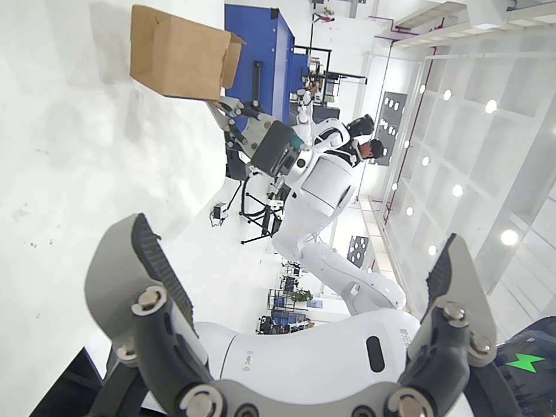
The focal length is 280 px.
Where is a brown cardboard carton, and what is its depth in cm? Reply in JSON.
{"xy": [180, 57], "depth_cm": 31.5}
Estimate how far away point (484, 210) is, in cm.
477.1
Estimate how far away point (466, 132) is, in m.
5.411
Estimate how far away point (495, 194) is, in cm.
455.8
